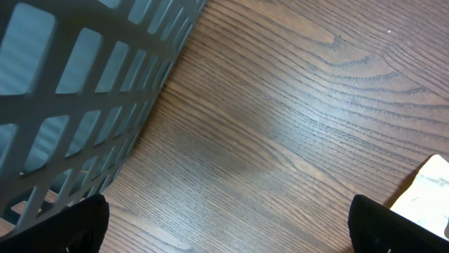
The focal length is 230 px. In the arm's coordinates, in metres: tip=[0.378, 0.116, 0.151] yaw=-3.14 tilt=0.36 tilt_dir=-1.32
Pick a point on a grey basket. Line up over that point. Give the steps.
Grey basket: pixel (67, 102)
Spot straight below the gripper: (238, 142)
Gap right in the image ≈ -0.064 m
Gap up in the image ≈ 0.043 m
Image right, in the arm's axes = (cos(yaw), sin(yaw)) = (cos(-3.14), sin(-3.14)) = (-1.000, -0.002)
Image up, in the arm's axes = (-sin(yaw), cos(yaw)) = (0.002, -1.000)
Move = gap right × image right + gap up × image up = -0.064 × (-1.000, -0.002) + 0.043 × (0.002, -1.000) = (0.064, -0.043) m
New position = tip + move = (0.378, 0.116) + (0.064, -0.043) = (0.442, 0.073) m
Length of the move = √(0.064² + (-0.043)²) = 0.077 m
Lined up already (within 0.02 m)? 0.077 ≥ 0.02, so no
